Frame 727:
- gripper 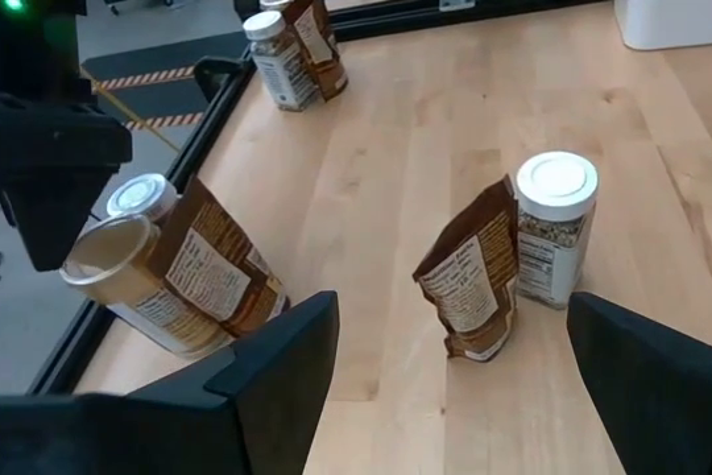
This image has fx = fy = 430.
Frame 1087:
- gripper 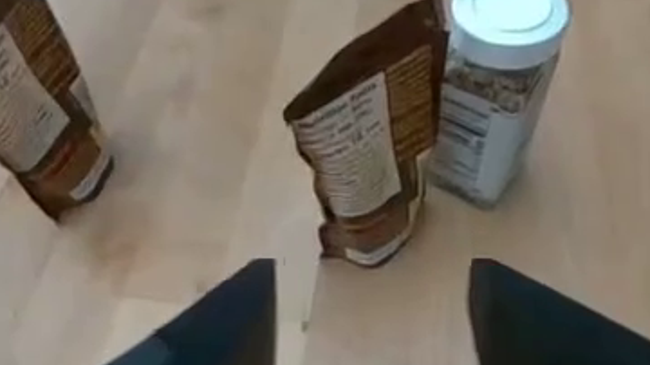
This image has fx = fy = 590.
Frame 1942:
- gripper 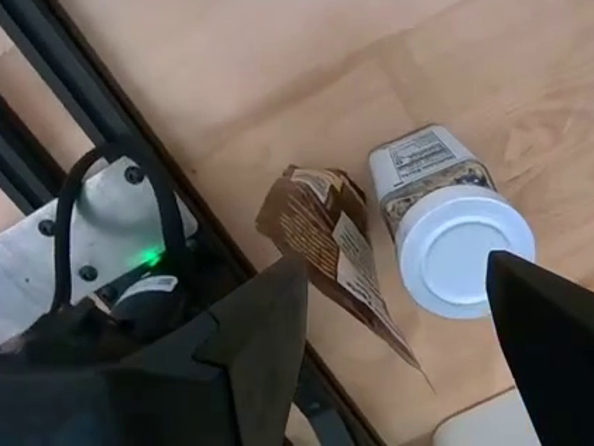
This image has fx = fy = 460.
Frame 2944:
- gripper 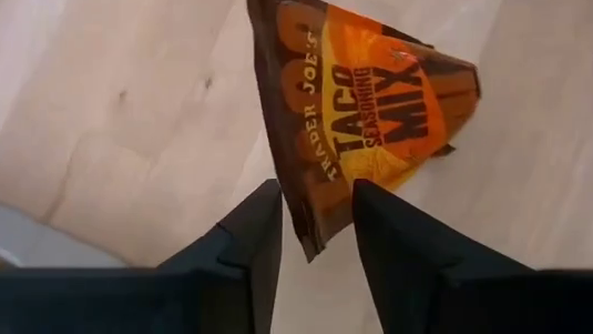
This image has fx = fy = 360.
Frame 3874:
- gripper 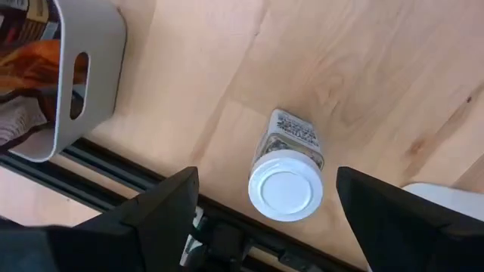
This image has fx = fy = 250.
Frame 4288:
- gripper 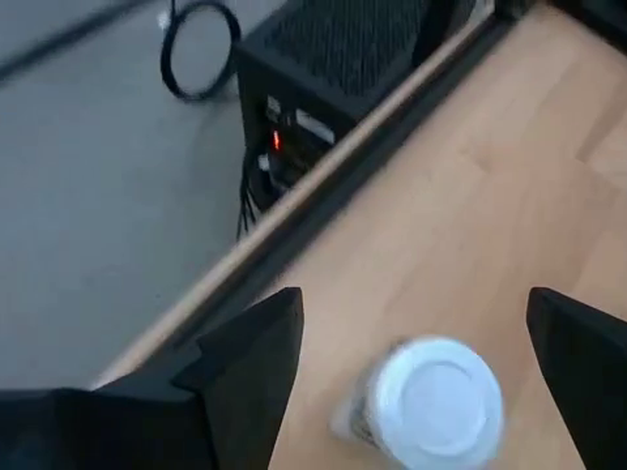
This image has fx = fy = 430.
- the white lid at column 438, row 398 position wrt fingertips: 10 millimetres right; 41 millimetres down; 16 millimetres forward
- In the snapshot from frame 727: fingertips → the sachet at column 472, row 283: 131 millimetres
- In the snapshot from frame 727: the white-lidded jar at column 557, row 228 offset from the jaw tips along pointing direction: 135 millimetres
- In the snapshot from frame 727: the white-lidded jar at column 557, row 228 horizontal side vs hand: Right
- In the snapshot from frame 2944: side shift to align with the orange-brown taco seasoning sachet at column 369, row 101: 17 millimetres right
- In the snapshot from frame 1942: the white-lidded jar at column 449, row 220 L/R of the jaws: Right
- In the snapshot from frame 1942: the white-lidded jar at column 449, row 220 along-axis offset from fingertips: 36 millimetres
